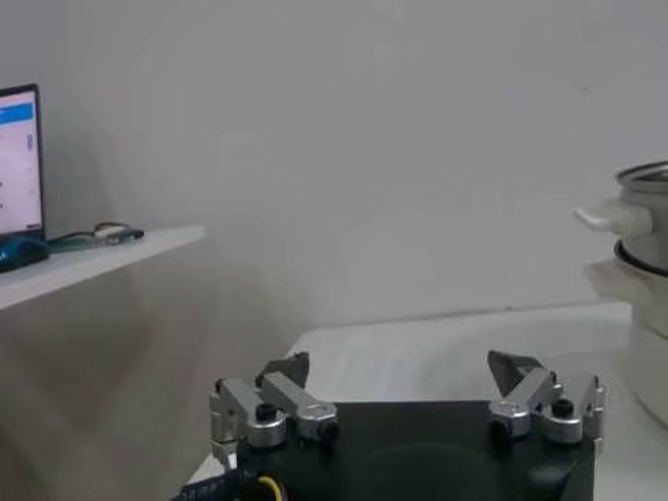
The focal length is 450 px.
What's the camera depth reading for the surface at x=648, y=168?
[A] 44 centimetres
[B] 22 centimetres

[A]

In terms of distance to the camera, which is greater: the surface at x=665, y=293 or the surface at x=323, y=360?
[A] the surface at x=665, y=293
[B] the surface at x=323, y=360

[B]

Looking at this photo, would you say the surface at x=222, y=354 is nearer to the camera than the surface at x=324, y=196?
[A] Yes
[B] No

[B]

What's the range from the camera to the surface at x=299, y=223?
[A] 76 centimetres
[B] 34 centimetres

[A]

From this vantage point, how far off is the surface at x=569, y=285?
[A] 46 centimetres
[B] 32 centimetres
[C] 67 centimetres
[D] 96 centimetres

[C]

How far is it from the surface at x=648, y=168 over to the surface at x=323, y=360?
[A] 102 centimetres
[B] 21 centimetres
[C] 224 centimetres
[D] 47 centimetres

[D]

